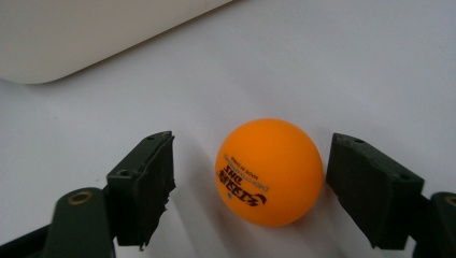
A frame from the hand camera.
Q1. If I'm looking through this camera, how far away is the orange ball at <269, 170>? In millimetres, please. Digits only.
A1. 73

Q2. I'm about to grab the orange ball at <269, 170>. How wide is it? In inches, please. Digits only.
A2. 1.5

